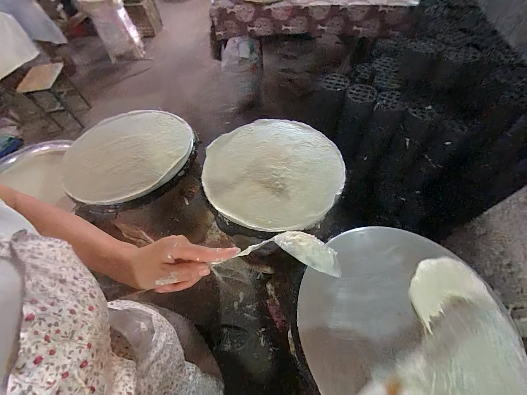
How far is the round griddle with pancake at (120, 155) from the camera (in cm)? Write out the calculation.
Opposite edges: (63, 187), (195, 134)
True size ~ 44.1 cm
Apparent size = sqrt((195 - 63)**2 + (187 - 134)**2) = 142 px
Focal length ~ 240 px
Distance = focal length * true size / apparent size = 240 * 44.1 / 142 = 74.5 cm
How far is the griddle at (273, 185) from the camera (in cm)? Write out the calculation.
Opposite edges: (200, 177), (346, 177)
True size ~ 40.4 cm
Apparent size = 346 - 200 = 146 px
Distance = focal length * true size / apparent size = 240 * 40.4 / 146 = 66.4 cm
